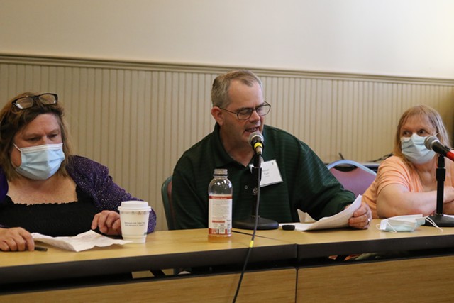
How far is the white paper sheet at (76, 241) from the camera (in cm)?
348.8
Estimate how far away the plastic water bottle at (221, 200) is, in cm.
361.5
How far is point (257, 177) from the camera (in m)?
3.901
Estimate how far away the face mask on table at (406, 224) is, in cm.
389.3
